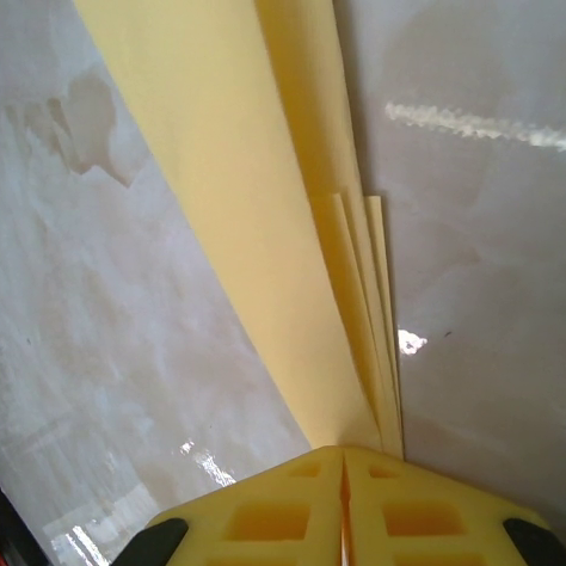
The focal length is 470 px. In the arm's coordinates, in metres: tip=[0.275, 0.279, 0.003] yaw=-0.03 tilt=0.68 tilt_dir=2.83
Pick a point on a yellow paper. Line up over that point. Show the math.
Yellow paper: at (189, 66)
Spot straight below the gripper: (351, 469)
Error right in the image ≈ -0.032 m
Error up in the image ≈ 0.076 m
Image right, in the arm's axes = (cos(yaw), sin(yaw)) = (cos(-0.03), sin(-0.03)) = (1.000, -0.030)
Image up, in the arm's axes = (-sin(yaw), cos(yaw)) = (0.030, 1.000)
Move = error right * image right + error up * image up = -0.032 * (1.000, -0.030) + 0.076 * (0.030, 1.000) = (-0.030, 0.077) m
Goal = tip + move = (0.275, 0.279) + (-0.030, 0.077) = (0.245, 0.356) m
Length of the move = sqrt((-0.030)^2 + 0.077^2) = 0.083 m
Already lined up (within 0.02 m)? 0.083 >= 0.02, so no
